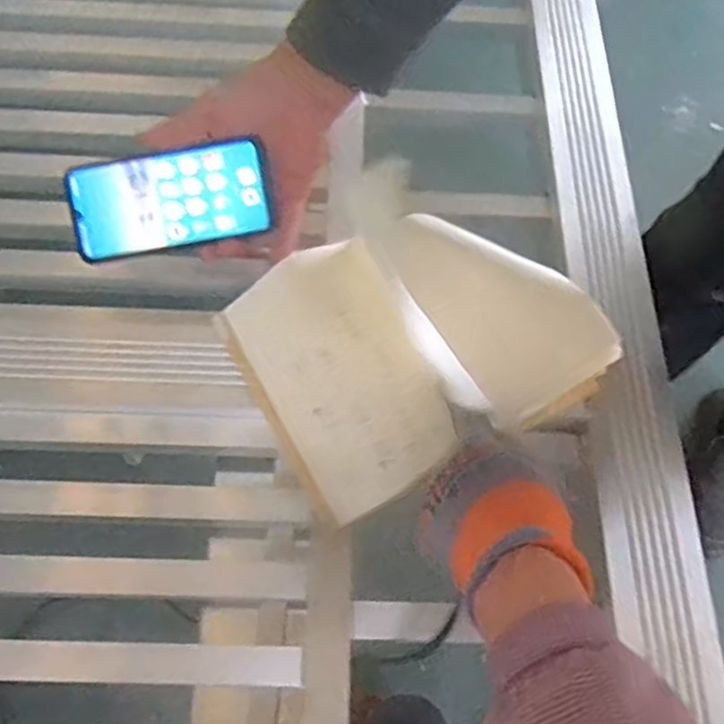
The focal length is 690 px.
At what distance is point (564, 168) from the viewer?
2.088ft

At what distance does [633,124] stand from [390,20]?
1.269 m

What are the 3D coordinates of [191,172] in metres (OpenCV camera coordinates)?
(-0.130, -0.145, 0.531)

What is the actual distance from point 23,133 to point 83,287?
0.194 m

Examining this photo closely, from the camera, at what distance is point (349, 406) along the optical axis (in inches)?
19.42

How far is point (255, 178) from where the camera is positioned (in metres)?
0.530

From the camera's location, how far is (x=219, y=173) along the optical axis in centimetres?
53.0

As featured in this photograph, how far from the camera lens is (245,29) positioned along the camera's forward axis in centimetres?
71.9

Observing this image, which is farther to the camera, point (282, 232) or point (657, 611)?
point (282, 232)

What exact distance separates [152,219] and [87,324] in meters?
0.109

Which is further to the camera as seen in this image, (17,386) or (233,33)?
(233,33)

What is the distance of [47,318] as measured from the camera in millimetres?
586

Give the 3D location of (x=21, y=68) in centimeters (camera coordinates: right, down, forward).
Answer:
(-34.9, -30.1, 71.2)

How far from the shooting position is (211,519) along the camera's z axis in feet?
1.767

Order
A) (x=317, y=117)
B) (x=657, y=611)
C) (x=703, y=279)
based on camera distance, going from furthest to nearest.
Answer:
(x=703, y=279) → (x=317, y=117) → (x=657, y=611)

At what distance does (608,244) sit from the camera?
60.0cm

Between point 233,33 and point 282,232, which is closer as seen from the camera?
point 282,232

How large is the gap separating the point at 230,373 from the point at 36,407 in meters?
0.160

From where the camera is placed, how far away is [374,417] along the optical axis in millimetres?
491

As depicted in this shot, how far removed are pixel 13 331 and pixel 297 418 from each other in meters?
0.269

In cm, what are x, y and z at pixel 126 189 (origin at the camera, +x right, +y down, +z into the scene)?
(-18.0, -13.2, 53.1)

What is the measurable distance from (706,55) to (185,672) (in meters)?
1.657

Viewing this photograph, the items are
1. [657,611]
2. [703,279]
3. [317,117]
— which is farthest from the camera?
[703,279]
